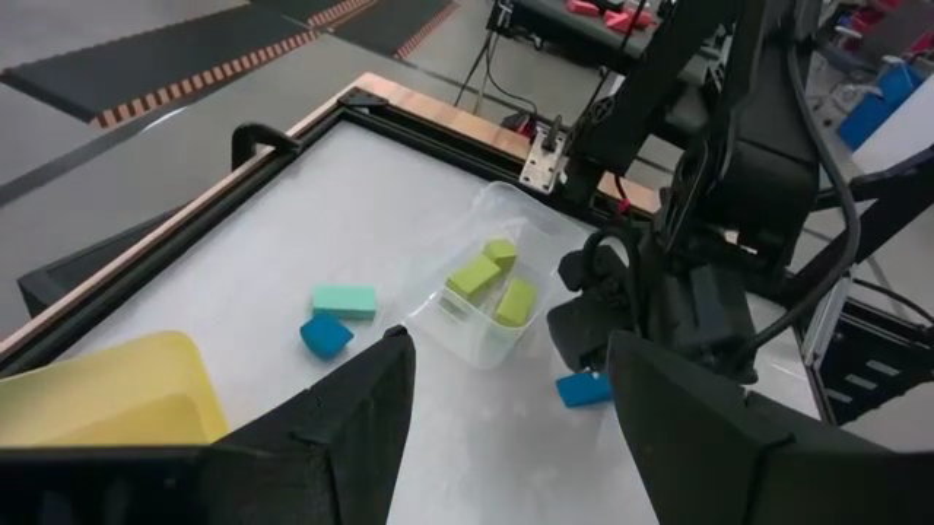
Q1. If the dark blue block at (585, 388) stays put, which way does the yellow bin at (127, 394) go to reach it, right or left?
A1. Right

Q2. Measured against the yellow-green block at (514, 311), does the yellow bin at (127, 394) sit left or right in the frame?
A2. Left

Q3. Assuming the yellow-green block at (514, 311) stays put, should the yellow bin at (127, 394) be carried down or up in the picture to reach it?
A3. Up

